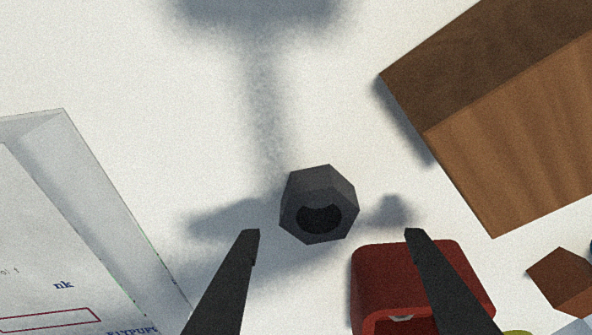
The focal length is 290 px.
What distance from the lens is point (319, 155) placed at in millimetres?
159

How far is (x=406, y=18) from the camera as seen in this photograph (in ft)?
0.39

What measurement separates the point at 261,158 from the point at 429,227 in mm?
119

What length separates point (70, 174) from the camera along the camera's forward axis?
14.8cm

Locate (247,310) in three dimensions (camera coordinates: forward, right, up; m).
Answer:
(0.245, -0.038, -0.114)

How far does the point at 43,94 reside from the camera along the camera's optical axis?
142mm

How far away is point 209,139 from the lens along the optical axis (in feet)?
0.51

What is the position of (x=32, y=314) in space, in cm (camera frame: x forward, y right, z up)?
(18.5, -15.1, -8.4)

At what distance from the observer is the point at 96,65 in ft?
0.44

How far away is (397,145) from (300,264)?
0.11 m

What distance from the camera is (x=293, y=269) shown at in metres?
0.21

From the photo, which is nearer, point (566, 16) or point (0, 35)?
point (566, 16)

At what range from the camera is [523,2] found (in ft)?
0.31

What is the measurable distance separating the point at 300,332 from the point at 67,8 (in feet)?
0.89

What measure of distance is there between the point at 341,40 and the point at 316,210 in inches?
3.89

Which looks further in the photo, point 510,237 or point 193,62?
point 510,237
